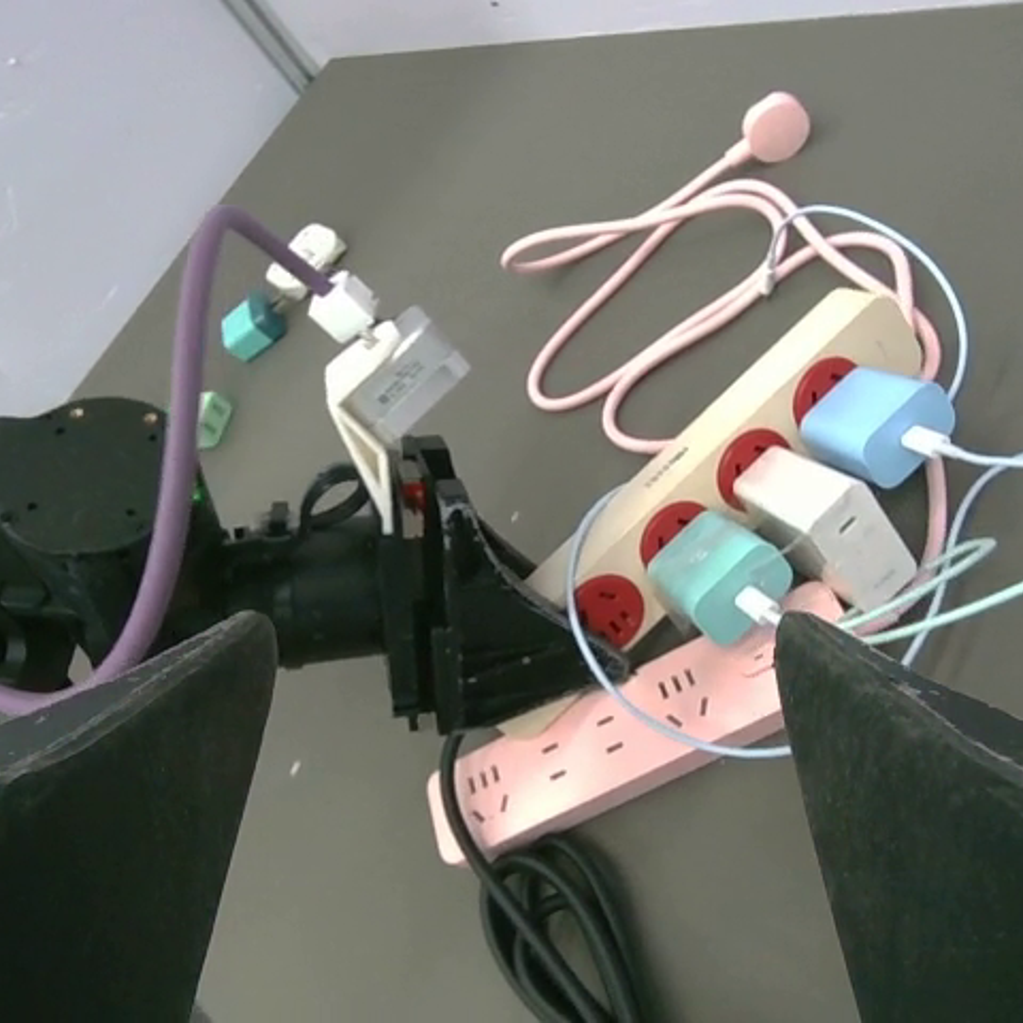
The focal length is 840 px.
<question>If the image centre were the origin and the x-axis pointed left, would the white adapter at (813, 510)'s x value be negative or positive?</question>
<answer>negative</answer>
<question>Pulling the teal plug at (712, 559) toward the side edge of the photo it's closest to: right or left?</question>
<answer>right</answer>
